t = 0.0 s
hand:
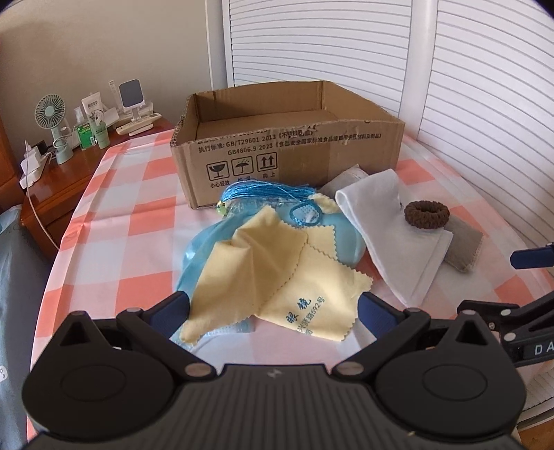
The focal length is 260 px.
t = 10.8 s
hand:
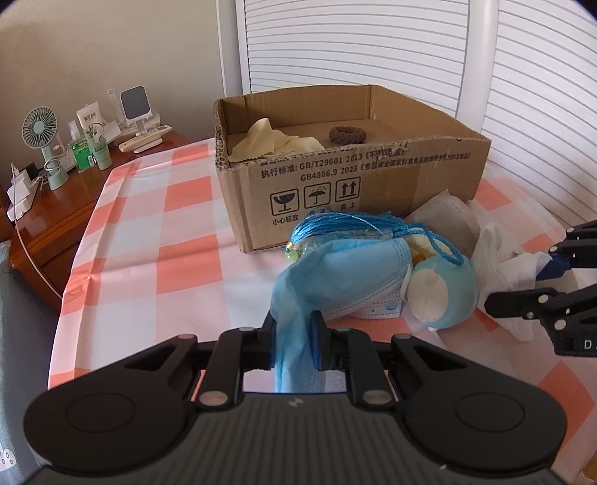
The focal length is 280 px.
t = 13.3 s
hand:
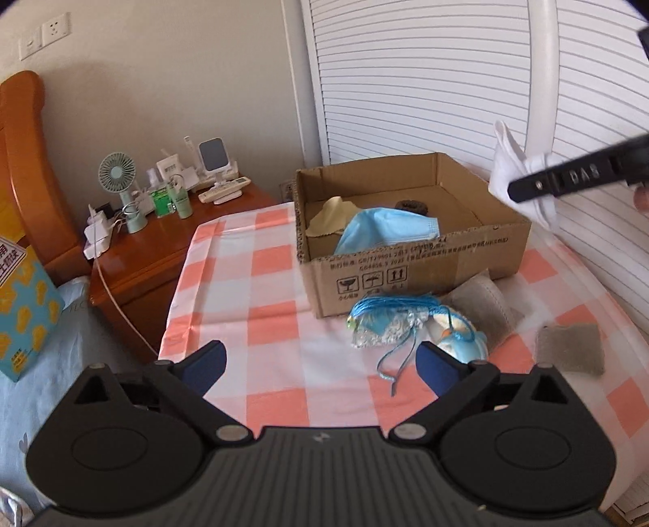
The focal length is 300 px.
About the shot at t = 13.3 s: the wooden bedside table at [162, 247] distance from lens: 581 mm
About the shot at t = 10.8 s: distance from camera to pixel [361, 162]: 187 mm
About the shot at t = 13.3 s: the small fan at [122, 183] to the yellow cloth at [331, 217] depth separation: 211 mm
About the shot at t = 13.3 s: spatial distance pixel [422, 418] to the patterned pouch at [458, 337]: 175 mm
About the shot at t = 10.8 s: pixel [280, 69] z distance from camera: 694 mm
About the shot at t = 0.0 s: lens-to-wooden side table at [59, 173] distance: 488 mm
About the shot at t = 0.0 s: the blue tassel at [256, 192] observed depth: 223 mm
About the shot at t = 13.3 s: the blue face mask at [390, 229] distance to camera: 335 mm
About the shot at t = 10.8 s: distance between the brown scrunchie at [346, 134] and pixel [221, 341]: 305 mm
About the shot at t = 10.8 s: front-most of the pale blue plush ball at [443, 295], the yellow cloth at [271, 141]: the pale blue plush ball
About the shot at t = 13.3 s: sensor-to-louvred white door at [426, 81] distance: 539 mm
